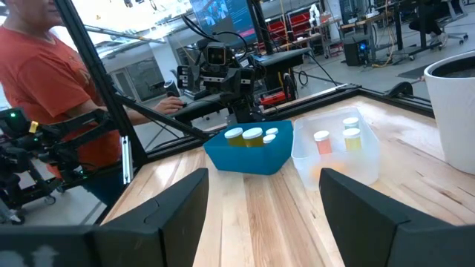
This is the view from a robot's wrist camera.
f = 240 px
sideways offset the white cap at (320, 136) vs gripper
right by 0.130 metres
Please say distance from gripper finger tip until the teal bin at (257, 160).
about 0.376 metres
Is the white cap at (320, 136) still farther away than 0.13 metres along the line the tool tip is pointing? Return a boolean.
true
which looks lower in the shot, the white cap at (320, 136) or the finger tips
the finger tips
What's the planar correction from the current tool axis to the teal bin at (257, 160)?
right by 0.021 metres, down by 0.162 metres
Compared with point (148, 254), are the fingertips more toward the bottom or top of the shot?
top
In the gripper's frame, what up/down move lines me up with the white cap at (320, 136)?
down by 0.098 metres
